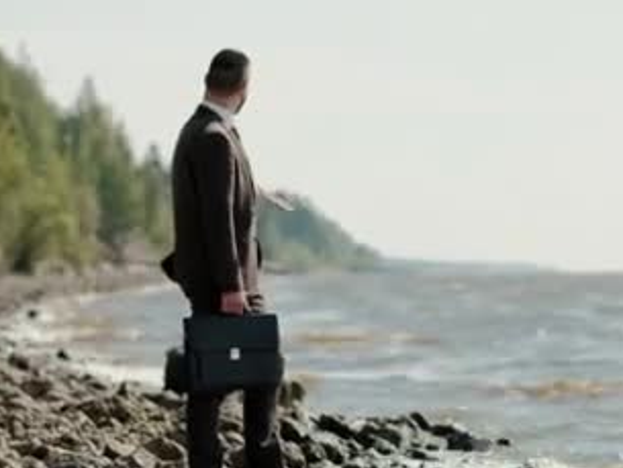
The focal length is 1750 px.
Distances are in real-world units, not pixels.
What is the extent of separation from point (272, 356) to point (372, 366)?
20.0 metres

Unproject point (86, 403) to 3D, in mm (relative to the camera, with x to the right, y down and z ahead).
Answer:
(-2010, 1518, 15690)

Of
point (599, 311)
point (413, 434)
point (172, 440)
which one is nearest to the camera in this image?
point (172, 440)

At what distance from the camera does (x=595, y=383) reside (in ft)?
84.6

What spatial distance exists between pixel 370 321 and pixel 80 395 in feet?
128

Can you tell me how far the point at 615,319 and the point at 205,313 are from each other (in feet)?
165

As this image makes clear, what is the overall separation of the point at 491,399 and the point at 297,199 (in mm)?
12894

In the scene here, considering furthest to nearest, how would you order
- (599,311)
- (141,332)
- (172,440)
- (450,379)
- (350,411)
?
(599,311) → (141,332) → (450,379) → (350,411) → (172,440)

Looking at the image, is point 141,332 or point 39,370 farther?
point 141,332

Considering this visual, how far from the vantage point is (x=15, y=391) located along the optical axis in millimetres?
16759

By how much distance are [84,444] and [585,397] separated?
11.8 m

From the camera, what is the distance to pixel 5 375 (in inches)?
756

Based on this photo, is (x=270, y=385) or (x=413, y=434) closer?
(x=270, y=385)

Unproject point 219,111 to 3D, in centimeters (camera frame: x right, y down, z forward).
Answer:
(-53, -71, 1016)

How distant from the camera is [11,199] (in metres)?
74.7

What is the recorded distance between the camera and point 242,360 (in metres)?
10.1

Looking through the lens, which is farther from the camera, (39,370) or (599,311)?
(599,311)

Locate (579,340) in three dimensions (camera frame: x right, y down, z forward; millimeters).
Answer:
(6431, 2552, 41758)

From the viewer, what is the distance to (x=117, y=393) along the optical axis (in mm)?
17445

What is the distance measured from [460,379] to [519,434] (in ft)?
29.9

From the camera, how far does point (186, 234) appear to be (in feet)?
33.3

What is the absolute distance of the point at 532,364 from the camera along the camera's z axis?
101 ft

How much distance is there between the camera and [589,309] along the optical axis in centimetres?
7252
